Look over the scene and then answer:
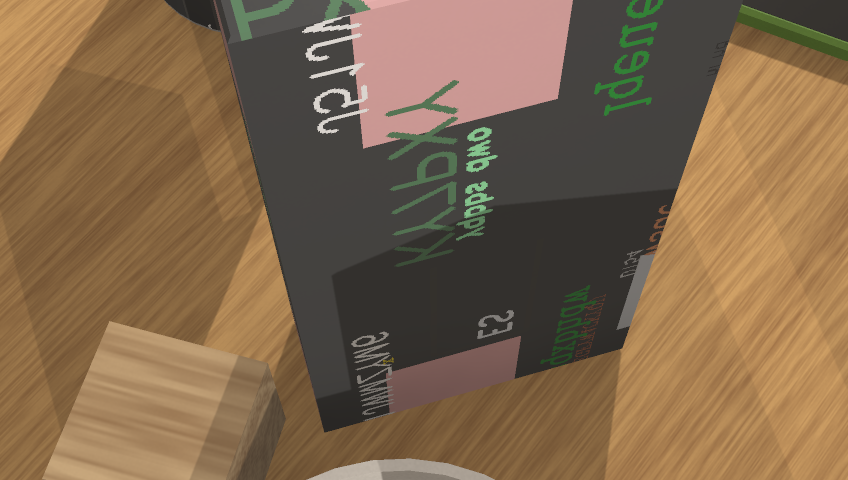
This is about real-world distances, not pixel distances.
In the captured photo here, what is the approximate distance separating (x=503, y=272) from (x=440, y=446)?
78mm

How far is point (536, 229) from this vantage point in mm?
273

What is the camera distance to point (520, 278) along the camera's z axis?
11.55 inches

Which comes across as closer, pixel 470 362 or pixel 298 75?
pixel 298 75

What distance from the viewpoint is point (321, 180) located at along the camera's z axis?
228 millimetres

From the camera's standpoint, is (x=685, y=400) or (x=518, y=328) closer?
(x=518, y=328)

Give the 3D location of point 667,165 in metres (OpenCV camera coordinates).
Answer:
(0.051, -0.016, 0.264)

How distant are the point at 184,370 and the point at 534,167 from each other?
0.372ft

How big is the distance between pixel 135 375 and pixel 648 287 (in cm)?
14.9

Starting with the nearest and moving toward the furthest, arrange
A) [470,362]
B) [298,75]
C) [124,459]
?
1. [298,75]
2. [124,459]
3. [470,362]

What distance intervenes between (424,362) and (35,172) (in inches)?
5.73

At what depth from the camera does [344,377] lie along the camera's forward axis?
1.036 ft

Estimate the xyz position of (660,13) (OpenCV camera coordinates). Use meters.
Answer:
(0.040, -0.038, 0.213)

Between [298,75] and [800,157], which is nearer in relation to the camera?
[298,75]

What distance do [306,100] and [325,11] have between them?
2.1 cm

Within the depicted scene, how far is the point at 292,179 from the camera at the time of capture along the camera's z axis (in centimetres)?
22.5

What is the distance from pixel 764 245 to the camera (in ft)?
1.225

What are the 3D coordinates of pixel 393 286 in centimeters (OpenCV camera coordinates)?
(-0.7, 1.0, 27.7)

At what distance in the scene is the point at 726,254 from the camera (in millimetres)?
372

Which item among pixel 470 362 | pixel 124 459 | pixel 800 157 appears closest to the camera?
pixel 124 459

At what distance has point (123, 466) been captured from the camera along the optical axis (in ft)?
0.986

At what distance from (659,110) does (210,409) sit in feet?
0.441

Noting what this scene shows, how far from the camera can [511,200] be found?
257mm
